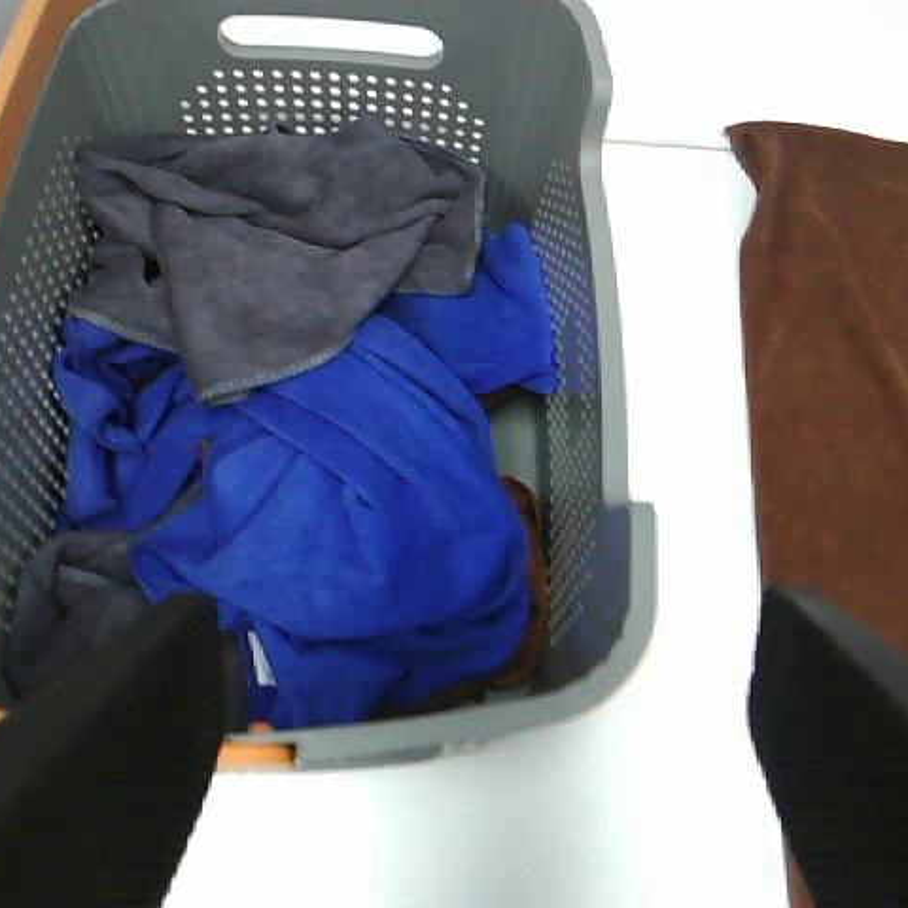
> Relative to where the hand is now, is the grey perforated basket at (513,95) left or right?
right
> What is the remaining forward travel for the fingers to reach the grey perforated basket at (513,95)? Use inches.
17.5 in
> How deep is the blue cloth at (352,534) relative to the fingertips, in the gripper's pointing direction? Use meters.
0.290 m
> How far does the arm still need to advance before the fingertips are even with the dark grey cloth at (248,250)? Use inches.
15.6 in
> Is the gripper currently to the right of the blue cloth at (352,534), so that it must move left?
yes
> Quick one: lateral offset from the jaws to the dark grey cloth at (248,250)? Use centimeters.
12.1 cm to the left
